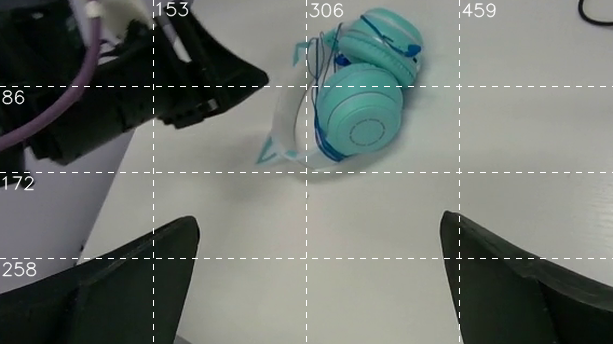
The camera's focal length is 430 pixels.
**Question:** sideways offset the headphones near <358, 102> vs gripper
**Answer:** right by 1.1in

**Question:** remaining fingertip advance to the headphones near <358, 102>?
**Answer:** 8.0in

